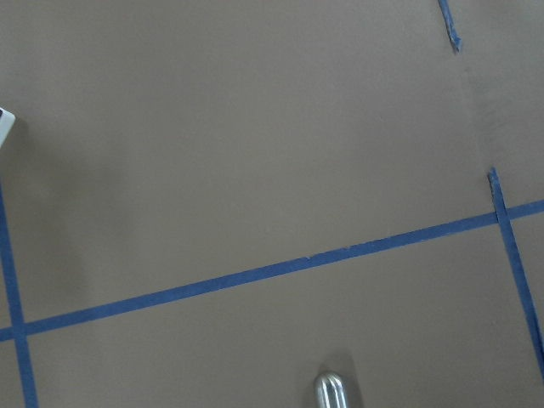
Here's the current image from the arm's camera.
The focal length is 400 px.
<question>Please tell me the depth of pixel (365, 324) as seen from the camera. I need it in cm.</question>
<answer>31.8</answer>
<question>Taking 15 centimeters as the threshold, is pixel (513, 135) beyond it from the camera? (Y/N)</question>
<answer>Y</answer>
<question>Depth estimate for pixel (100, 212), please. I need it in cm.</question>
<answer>32.2</answer>
